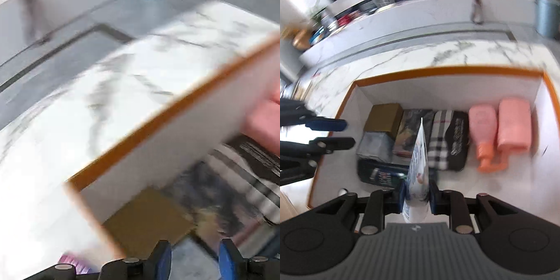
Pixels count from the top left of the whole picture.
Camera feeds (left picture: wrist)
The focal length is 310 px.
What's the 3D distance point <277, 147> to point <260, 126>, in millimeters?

Approximately 28 millimeters.

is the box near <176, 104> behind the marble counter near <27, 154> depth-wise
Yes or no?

no

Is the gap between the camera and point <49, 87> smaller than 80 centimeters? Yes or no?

no

